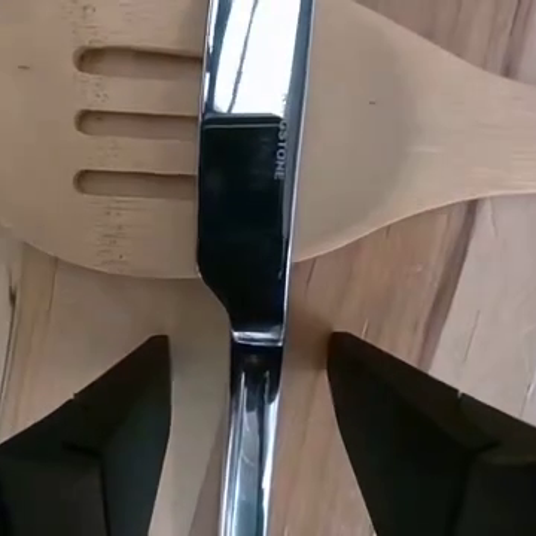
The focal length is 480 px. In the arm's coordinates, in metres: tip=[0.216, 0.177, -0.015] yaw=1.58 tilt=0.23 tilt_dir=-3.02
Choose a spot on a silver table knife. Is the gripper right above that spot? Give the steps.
Silver table knife: pixel (246, 224)
Spot straight below the gripper: (258, 350)
Error right in the picture ≈ -0.004 m
Error up in the picture ≈ 0.029 m
Picture right, in the arm's axes = (cos(yaw), sin(yaw)) = (cos(1.58), sin(1.58)) = (-0.009, 1.000)
Picture up, in the arm's axes = (-sin(yaw), cos(yaw)) = (-1.000, -0.009)
Move = error right * picture right + error up * picture up = -0.004 * (-0.009, 1.000) + 0.029 * (-1.000, -0.009) = (-0.029, -0.004) m
Target = tip + move = (0.216, 0.177) + (-0.029, -0.004) = (0.187, 0.173) m
Distance to move = sqrt((-0.029)^2 + (-0.004)^2) = 0.029 m
Lined up (within 0.02 m)? 0.029 >= 0.02, so no
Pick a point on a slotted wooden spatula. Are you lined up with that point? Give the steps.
Slotted wooden spatula: pixel (380, 134)
Spot straight below the gripper: (258, 350)
Error right in the picture ≈ 0.021 m
Error up in the picture ≈ 0.045 m
Picture right, in the arm's axes = (cos(yaw), sin(yaw)) = (cos(1.58), sin(1.58)) = (-0.009, 1.000)
Picture up, in the arm's axes = (-sin(yaw), cos(yaw)) = (-1.000, -0.009)
Move = error right * picture right + error up * picture up = 0.021 * (-0.009, 1.000) + 0.045 * (-1.000, -0.009) = (-0.045, 0.021) m
Target = tip + move = (0.216, 0.177) + (-0.045, 0.021) = (0.171, 0.198) m
Distance to move = sqrt((-0.045)^2 + 0.021^2) = 0.050 m
Lined up (within 0.02 m)? 0.050 >= 0.02, so no
